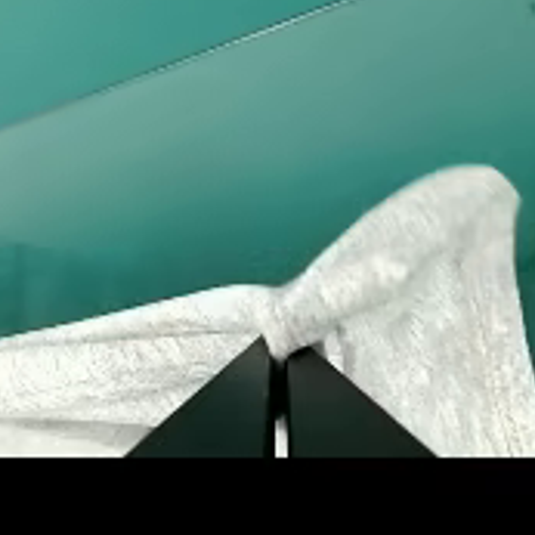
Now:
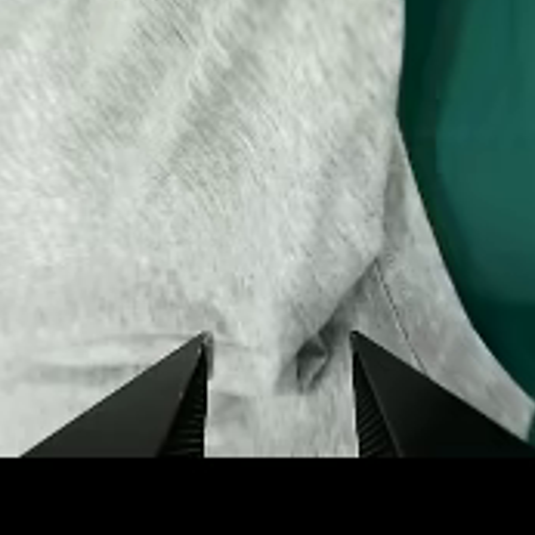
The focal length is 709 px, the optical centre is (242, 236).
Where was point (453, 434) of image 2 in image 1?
on the gripper
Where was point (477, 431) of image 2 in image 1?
on the gripper
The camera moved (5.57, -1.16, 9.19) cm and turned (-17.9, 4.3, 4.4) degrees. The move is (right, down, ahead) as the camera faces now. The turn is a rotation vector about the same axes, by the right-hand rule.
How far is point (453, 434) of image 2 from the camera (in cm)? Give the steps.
In image 1: it moves with the camera, so can't triangulate
Depth ~ 11.2 cm
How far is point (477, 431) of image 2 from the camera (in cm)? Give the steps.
In image 1: it moves with the camera, so can't triangulate
Depth ~ 11.2 cm
